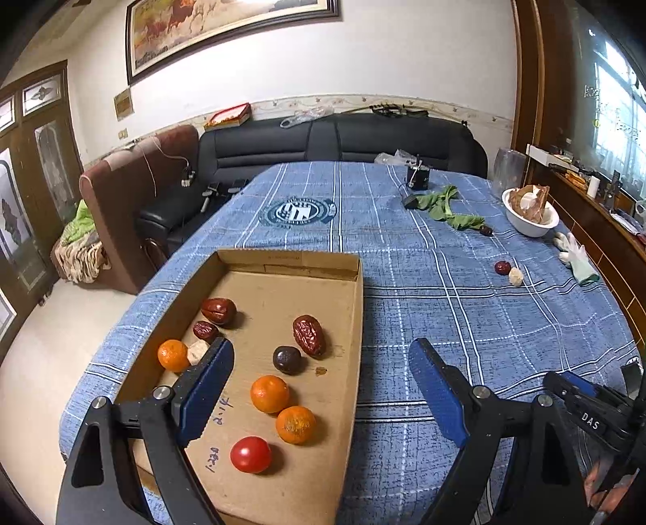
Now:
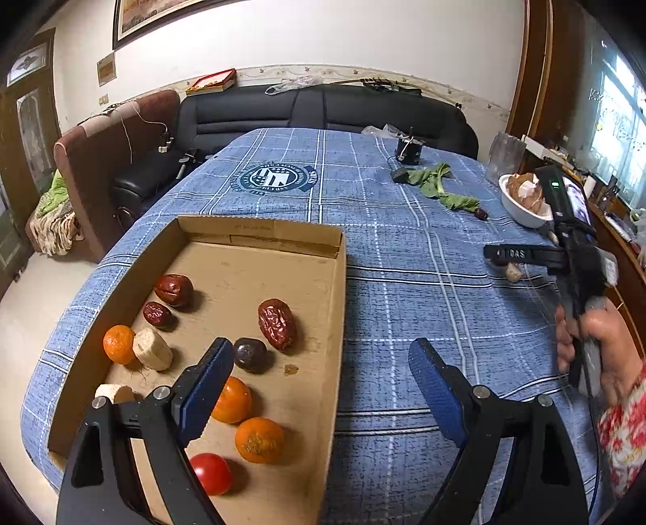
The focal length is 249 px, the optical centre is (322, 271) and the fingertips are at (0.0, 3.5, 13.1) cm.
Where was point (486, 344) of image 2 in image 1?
[489, 345]
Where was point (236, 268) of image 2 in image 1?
[270, 292]
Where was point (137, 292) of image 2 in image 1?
[185, 313]
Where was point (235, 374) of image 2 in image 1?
[275, 374]
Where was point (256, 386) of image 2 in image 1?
[293, 384]
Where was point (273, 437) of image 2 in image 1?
[307, 420]
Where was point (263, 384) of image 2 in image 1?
[298, 382]
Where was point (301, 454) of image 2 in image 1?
[328, 437]
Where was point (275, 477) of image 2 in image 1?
[307, 456]
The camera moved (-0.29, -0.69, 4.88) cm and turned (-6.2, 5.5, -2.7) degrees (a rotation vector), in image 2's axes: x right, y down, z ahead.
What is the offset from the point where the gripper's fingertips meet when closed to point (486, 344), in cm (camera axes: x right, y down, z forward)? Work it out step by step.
In image 1: (489, 345)
Lens distortion: too large to triangulate
Depth ≈ 20.6 cm
Right of the camera ≈ 16.8 cm
Down from the camera ≈ 7.4 cm
Offset = (right, down, depth) - fingertips = (16.8, 7.4, 20.6) - (0.0, 3.5, 13.1) = (16.8, 3.9, 7.5) cm
Between the fingers? no
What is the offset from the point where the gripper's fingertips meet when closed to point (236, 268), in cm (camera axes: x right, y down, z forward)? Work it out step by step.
In image 1: (270, 292)
Lens distortion: small
Without the rotation = (270, 292) rotated by (6.2, -5.5, 2.7) degrees = (244, 262)
Parallax in x = 244 - 236 = 8 px, too small to triangulate
Depth ≈ 25.2 cm
Right of the camera ≈ -9.0 cm
Down from the camera ≈ -0.3 cm
Offset = (right, down, depth) - fingertips = (-9.0, -0.3, 25.2) - (0.0, 3.5, 13.1) = (-9.0, -3.8, 12.1) cm
Between the fingers? no
